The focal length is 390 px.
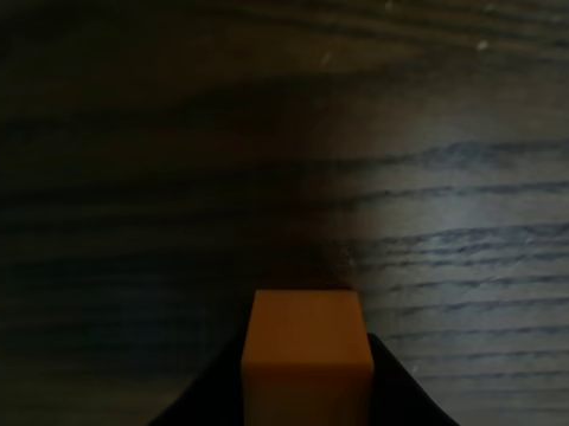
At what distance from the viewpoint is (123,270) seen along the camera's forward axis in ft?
0.31

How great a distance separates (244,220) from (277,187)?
0.01 meters

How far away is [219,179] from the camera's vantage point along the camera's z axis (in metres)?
0.09

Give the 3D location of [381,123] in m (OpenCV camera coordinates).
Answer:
(0.021, -0.020, 0.084)

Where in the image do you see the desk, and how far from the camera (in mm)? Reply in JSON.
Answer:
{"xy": [522, 178], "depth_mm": 87}

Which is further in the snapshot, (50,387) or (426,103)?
(50,387)

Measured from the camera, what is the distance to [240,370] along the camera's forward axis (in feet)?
0.25

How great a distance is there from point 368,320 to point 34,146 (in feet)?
0.29

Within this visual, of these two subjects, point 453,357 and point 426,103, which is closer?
point 426,103

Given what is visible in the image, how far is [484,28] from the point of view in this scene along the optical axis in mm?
77

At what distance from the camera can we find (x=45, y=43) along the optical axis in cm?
7.9

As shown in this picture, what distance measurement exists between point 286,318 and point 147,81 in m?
0.06

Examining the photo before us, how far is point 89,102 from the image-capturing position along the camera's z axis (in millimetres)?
82

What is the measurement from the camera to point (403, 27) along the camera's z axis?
77mm

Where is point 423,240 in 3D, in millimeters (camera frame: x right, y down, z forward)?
(34, 7, 93)

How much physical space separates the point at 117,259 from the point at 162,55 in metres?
0.05

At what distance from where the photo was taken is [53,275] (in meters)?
0.10

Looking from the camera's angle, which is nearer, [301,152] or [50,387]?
[301,152]

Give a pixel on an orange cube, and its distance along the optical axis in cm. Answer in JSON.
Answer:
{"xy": [307, 347], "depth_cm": 7.9}
